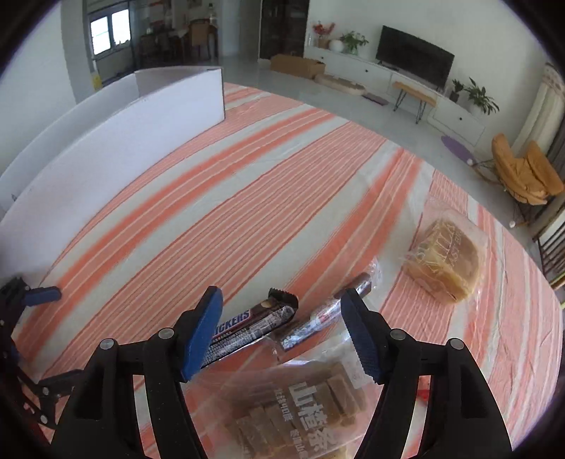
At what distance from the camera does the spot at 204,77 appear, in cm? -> Somewhere near 25.1 cm.
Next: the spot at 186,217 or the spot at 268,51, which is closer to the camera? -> the spot at 186,217
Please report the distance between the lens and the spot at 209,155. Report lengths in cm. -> Its depth is about 26.0 cm.
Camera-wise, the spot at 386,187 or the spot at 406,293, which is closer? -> The spot at 406,293 is nearer.
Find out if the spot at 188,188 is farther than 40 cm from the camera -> Nope.
